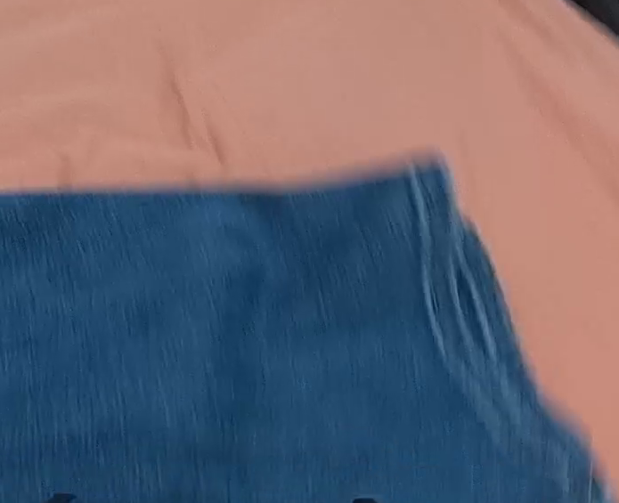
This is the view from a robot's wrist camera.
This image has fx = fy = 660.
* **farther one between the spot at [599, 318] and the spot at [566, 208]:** the spot at [566, 208]
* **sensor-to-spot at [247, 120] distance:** 32.2 centimetres
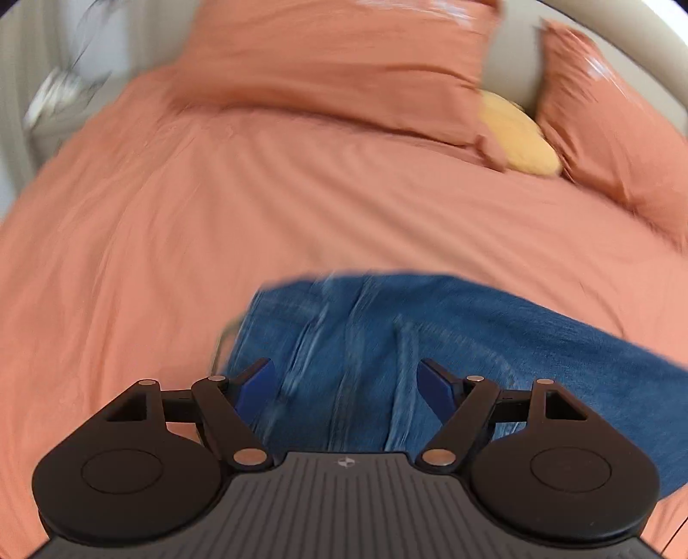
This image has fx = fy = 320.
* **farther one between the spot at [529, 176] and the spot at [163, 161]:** the spot at [529, 176]
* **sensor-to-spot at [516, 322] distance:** 29.6 centimetres
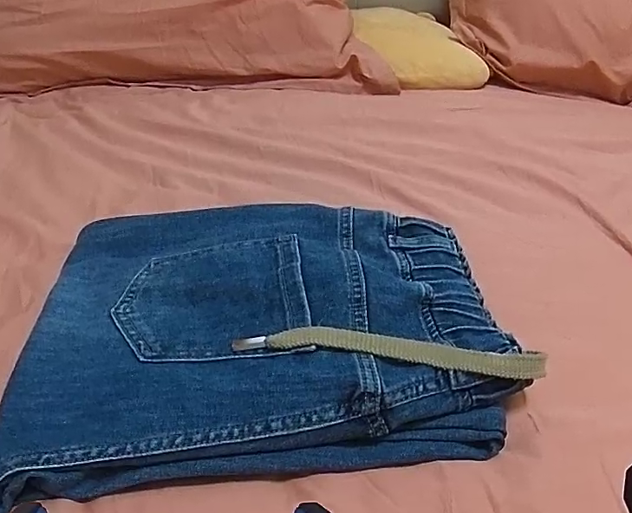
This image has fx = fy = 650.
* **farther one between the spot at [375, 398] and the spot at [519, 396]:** the spot at [519, 396]
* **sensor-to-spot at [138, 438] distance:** 33.4 centimetres
